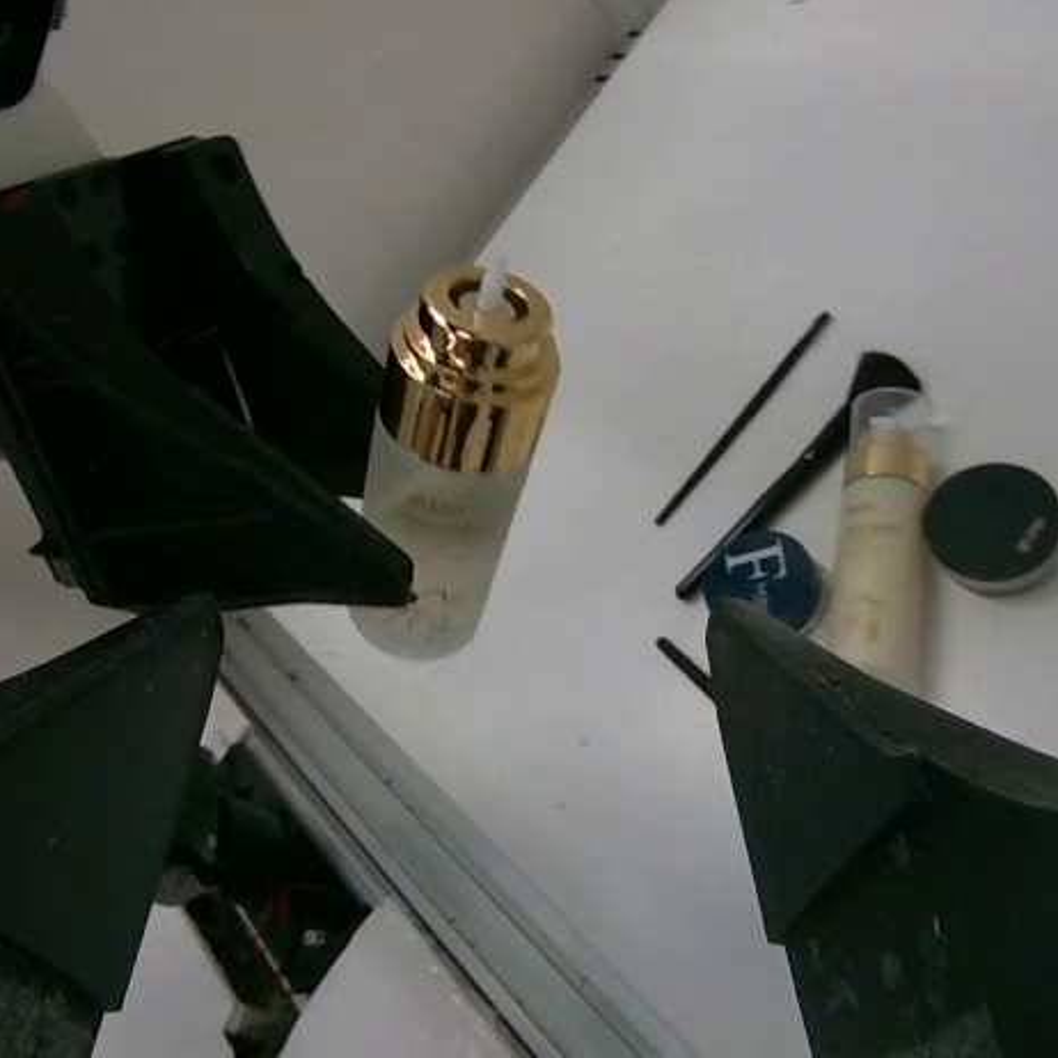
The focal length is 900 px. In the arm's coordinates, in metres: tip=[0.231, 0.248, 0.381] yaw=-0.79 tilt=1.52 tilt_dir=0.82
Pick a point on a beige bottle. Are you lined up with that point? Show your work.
Beige bottle: at (878, 587)
Going straight down, the gripper lands at: (949, 954)
Error right in the picture ≈ 0.018 m (measured in the arm's xy plane; from this camera angle, the point appears left of the landing spot)
Error up in the picture ≈ 0.156 m
Picture right, in the arm's axes = (cos(yaw), sin(yaw)) = (cos(-0.79), sin(-0.79)) = (0.704, -0.710)
Picture up, in the arm's axes = (-sin(yaw), cos(yaw)) = (0.710, 0.704)
Move = error right * picture right + error up * picture up = 0.018 * (0.704, -0.710) + 0.156 * (0.710, 0.704) = (0.123, 0.097) m
New position = tip + move = (0.231, 0.248) + (0.123, 0.097) = (0.354, 0.345) m
Length of the move = sqrt(0.123^2 + 0.097^2) = 0.157 m
Lined up (within 0.02 m)? 0.157 >= 0.02, so no
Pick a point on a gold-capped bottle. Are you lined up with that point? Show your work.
Gold-capped bottle: at (470, 360)
Going straight down, the gripper lands at: (949, 954)
Error right in the picture ≈ 0.005 m (measured in the arm's xy plane; from this camera angle, the point appears left of the landing spot)
Error up in the picture ≈ 0.052 m
Picture right, in the arm's axes = (cos(yaw), sin(yaw)) = (cos(-0.79), sin(-0.79)) = (0.704, -0.710)
Picture up, in the arm's axes = (-sin(yaw), cos(yaw)) = (0.710, 0.704)
Move = error right * picture right + error up * picture up = 0.005 * (0.704, -0.710) + 0.052 * (0.710, 0.704) = (0.040, 0.033) m
New position = tip + move = (0.231, 0.248) + (0.040, 0.033) = (0.271, 0.281) m
Length of the move = sqrt(0.040^2 + 0.033^2) = 0.052 m
Lined up (within 0.02 m)? 0.052 >= 0.02, so no
